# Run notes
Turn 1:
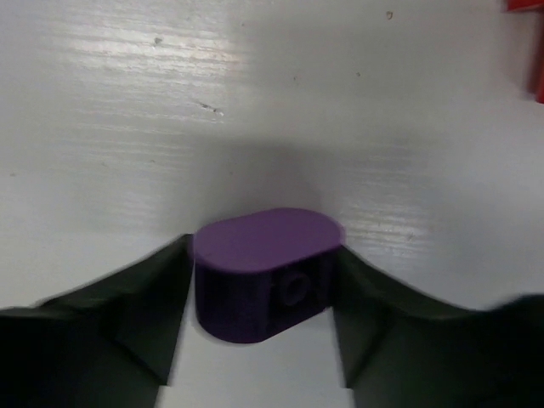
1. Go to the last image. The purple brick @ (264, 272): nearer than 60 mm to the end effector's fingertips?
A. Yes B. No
A.
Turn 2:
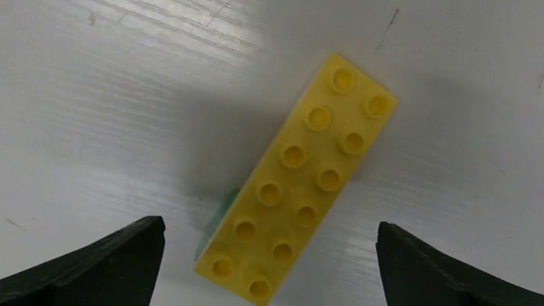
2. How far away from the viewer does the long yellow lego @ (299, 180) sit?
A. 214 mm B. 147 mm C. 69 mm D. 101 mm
B.
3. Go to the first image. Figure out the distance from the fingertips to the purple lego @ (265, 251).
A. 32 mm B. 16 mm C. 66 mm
A.
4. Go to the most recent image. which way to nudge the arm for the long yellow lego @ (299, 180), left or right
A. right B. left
A.
